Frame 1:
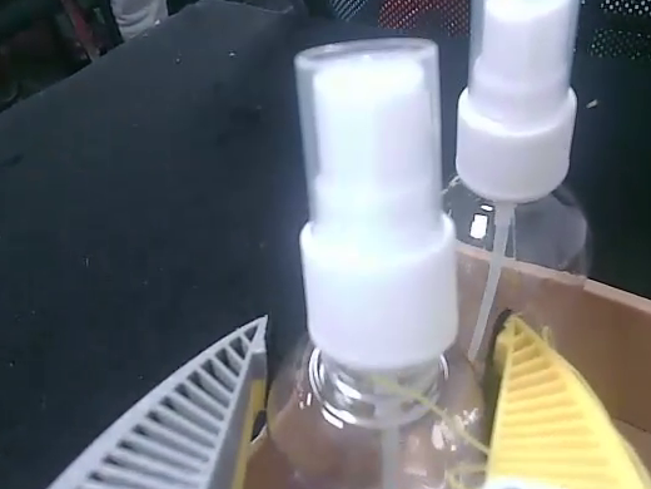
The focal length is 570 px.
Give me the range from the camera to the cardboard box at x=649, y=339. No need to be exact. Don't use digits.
one hundred sixty-one millimetres
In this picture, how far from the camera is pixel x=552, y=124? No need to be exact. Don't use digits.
one hundred two millimetres
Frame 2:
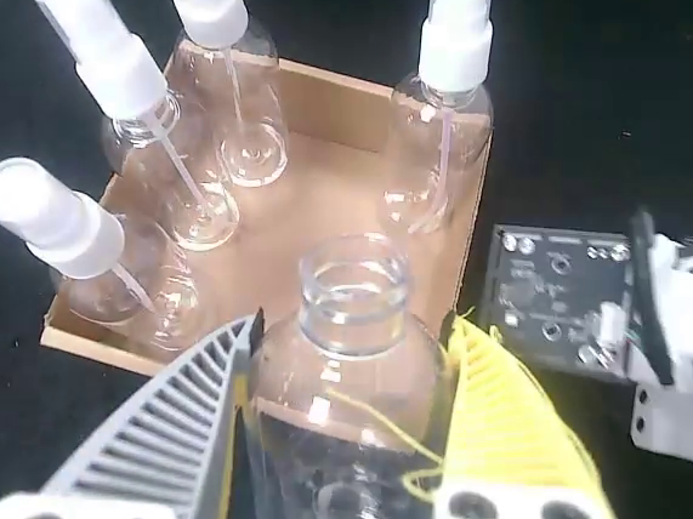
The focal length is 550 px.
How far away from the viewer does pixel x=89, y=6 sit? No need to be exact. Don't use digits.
one hundred seventy-eight millimetres
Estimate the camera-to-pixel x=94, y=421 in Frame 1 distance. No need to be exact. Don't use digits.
two hundred nineteen millimetres
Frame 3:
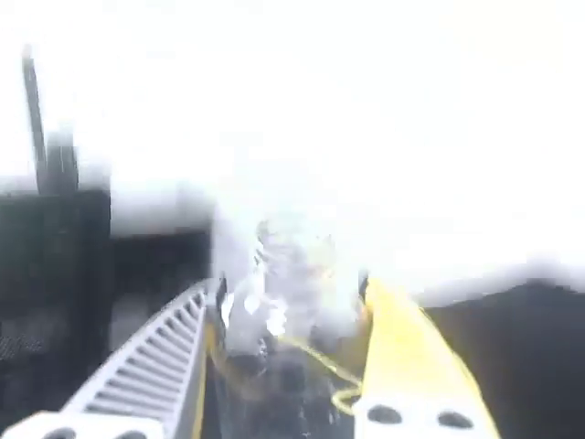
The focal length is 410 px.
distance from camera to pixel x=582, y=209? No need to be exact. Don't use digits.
five hundred fifty-one millimetres
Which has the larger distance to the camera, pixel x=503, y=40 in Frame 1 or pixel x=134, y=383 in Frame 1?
pixel x=134, y=383 in Frame 1
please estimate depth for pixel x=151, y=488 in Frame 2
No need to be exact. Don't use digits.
eighty-two millimetres
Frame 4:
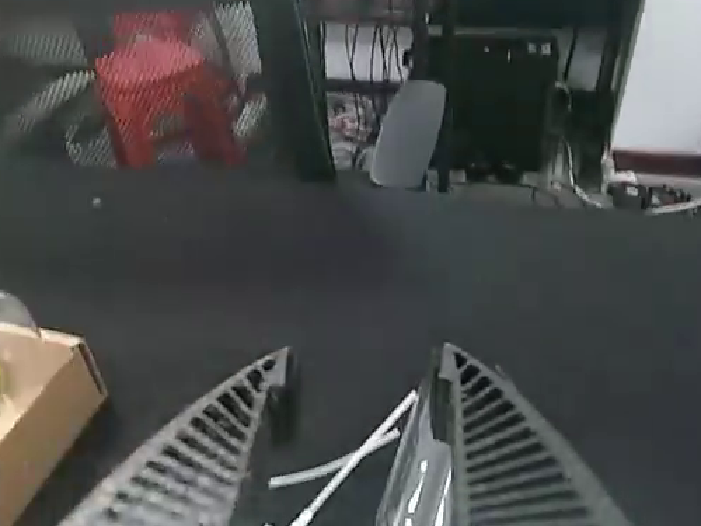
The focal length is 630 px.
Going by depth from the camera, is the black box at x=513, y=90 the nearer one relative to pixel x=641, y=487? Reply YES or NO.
NO
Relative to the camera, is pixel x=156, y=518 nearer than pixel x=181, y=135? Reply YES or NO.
YES
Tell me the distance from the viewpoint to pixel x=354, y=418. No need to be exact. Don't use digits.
three hundred seventy millimetres
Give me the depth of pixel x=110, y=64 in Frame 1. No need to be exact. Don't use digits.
four hundred sixty-two millimetres
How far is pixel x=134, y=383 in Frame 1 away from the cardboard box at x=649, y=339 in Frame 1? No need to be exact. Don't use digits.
one hundred eighty-four millimetres
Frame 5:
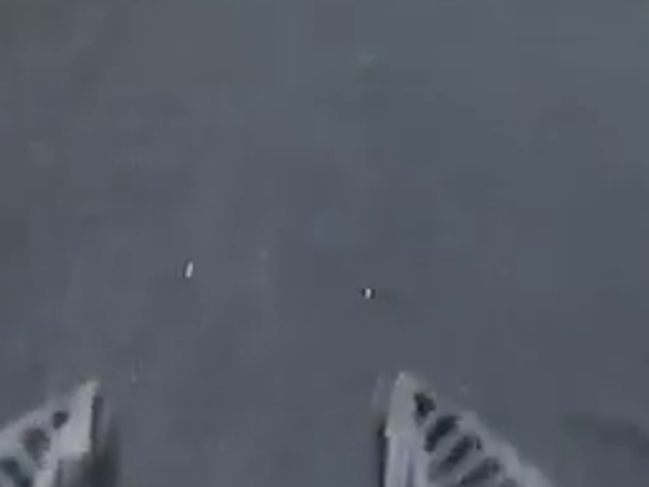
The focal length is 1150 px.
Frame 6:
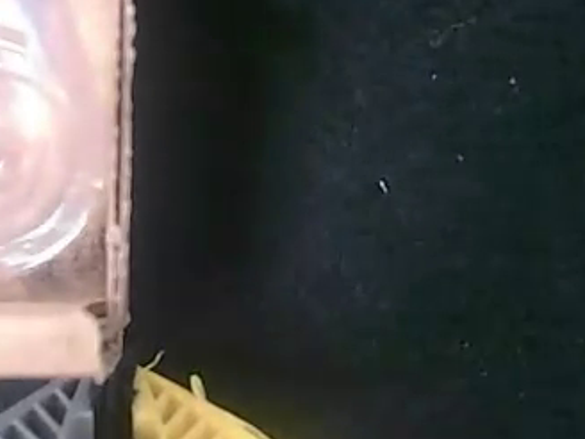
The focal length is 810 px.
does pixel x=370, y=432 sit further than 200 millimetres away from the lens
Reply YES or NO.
NO
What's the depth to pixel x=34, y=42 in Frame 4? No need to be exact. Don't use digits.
four hundred ninety-three millimetres
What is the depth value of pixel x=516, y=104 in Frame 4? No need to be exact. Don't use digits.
one thousand five hundred fifty-one millimetres
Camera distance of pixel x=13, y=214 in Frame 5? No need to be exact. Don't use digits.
two hundred ninety-three millimetres
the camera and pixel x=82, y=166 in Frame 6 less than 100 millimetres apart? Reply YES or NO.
NO
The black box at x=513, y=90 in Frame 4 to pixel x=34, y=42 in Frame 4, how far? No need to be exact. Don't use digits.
one thousand two hundred thirty-seven millimetres
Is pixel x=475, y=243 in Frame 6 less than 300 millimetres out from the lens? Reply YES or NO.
YES
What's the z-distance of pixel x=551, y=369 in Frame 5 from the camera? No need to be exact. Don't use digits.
two hundred ninety-two millimetres
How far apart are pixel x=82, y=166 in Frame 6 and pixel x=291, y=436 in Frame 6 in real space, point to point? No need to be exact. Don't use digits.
fifty-eight millimetres
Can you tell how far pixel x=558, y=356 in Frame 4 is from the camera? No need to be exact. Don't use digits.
three hundred eighty-nine millimetres
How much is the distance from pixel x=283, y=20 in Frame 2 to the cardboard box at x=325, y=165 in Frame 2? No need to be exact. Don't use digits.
one hundred twenty-one millimetres
